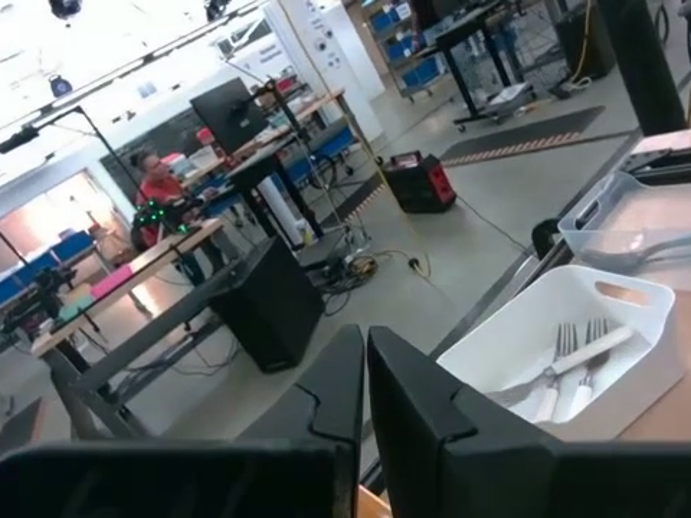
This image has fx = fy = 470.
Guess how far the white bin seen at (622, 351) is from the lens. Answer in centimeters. 47.2 cm
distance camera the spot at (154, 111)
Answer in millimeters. 4808 mm
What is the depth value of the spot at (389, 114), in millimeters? 5801 mm
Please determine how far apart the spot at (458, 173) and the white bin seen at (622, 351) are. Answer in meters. 3.433 m
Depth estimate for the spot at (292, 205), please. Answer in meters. 4.067 m
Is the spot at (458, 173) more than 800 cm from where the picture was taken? No
